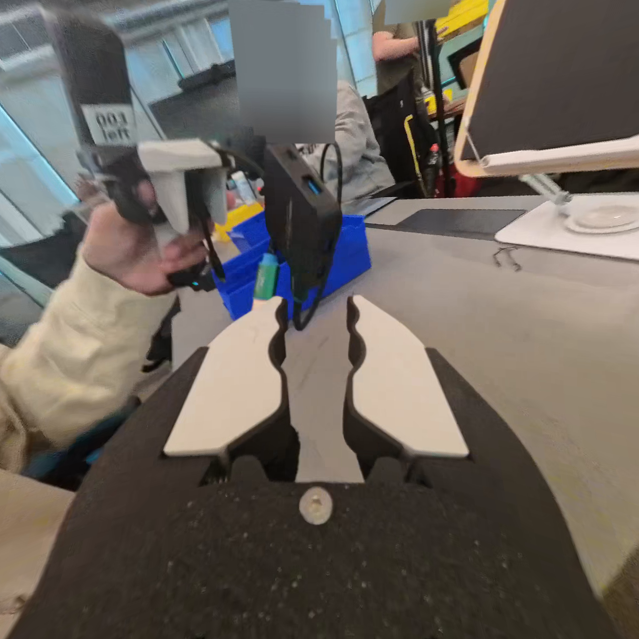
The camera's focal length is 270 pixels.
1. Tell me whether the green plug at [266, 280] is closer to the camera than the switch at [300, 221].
No
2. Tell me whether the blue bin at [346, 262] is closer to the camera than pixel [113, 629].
No
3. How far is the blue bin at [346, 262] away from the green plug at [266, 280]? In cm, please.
35 cm
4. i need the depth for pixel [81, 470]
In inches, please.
15 in
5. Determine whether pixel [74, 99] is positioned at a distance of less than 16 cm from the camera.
No
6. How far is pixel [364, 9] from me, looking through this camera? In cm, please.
472 cm
